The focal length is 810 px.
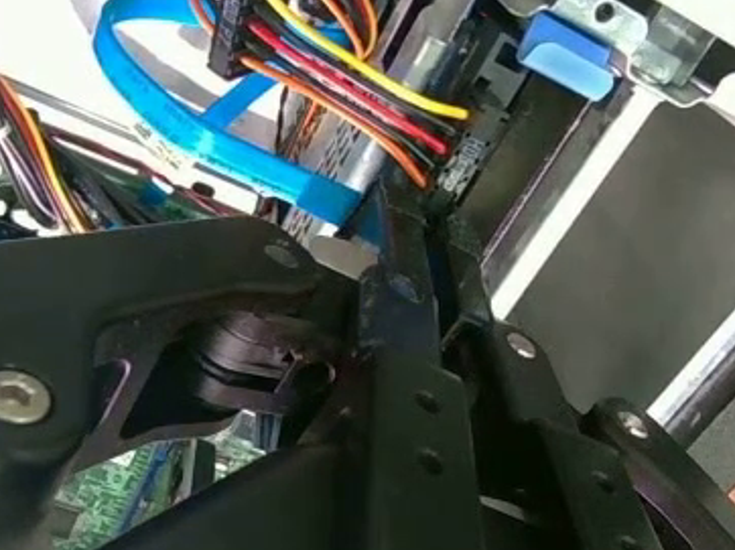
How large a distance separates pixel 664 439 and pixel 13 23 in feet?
0.86

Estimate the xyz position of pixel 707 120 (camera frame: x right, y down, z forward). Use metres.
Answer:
(0.095, -0.043, 0.225)

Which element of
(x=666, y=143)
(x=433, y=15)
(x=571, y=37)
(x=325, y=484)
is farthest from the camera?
(x=666, y=143)

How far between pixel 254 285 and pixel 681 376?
0.346 ft

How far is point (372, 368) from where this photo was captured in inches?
3.78

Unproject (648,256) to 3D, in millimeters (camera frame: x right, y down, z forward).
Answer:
(78, -5, 223)

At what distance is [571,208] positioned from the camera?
162 mm

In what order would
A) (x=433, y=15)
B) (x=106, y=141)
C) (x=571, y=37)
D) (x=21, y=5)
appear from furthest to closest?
1. (x=106, y=141)
2. (x=21, y=5)
3. (x=433, y=15)
4. (x=571, y=37)

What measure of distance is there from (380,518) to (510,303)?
0.10 m

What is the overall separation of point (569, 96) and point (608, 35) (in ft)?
0.05

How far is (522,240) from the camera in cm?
16.6

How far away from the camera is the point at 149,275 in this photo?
0.314 ft

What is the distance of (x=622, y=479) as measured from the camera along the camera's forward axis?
0.10 meters

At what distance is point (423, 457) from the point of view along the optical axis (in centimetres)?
8.5

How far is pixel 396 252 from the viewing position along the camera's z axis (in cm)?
13.2

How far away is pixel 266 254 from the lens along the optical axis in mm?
112

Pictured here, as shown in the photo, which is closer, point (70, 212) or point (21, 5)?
point (70, 212)

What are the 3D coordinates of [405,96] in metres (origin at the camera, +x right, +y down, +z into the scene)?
(0.007, -0.032, 0.146)

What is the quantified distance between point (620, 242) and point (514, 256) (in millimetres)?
89

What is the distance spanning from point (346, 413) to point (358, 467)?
0.042 ft

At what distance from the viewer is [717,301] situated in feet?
0.56

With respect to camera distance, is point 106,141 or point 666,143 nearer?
point 666,143

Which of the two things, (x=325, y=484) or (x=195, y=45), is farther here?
(x=195, y=45)
